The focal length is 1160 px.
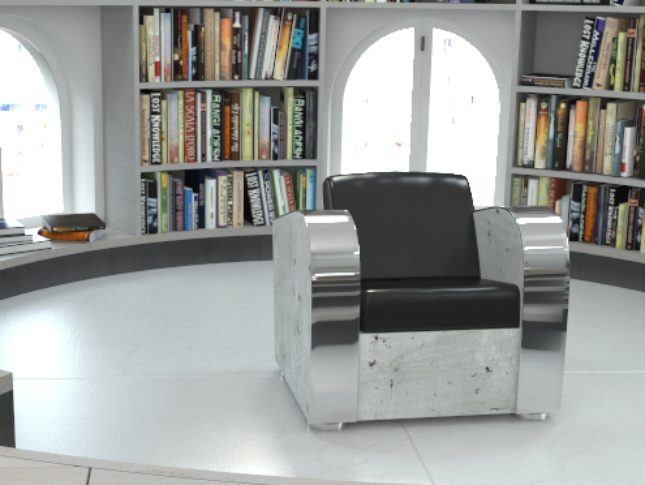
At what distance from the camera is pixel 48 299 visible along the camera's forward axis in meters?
5.01

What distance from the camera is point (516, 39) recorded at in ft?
18.2

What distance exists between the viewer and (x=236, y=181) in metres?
5.73

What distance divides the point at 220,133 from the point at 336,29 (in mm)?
877

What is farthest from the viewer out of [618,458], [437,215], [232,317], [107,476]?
[232,317]

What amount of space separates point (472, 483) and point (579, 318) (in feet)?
6.08

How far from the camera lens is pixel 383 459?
337cm

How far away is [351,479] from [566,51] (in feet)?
10.5

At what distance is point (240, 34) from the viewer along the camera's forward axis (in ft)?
18.3

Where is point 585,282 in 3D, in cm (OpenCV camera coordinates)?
(125, 19, 555)

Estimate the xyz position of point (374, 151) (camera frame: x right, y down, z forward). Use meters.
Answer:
(1.37, -2.40, 30.78)

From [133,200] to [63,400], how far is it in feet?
6.14

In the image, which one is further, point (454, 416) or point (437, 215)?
point (437, 215)

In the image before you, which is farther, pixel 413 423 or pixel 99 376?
pixel 99 376

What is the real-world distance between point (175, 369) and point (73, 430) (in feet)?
2.17

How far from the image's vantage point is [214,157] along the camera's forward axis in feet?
18.6

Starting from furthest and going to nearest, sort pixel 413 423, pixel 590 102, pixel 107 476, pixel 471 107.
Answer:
1. pixel 471 107
2. pixel 590 102
3. pixel 413 423
4. pixel 107 476

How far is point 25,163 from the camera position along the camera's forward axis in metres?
25.5

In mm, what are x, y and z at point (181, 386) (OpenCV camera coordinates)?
(-484, 495, 3940)

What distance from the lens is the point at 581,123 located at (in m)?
5.48

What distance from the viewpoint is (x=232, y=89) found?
5.85 metres

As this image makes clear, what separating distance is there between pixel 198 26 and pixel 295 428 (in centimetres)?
254

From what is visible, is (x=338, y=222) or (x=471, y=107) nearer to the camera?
(x=338, y=222)
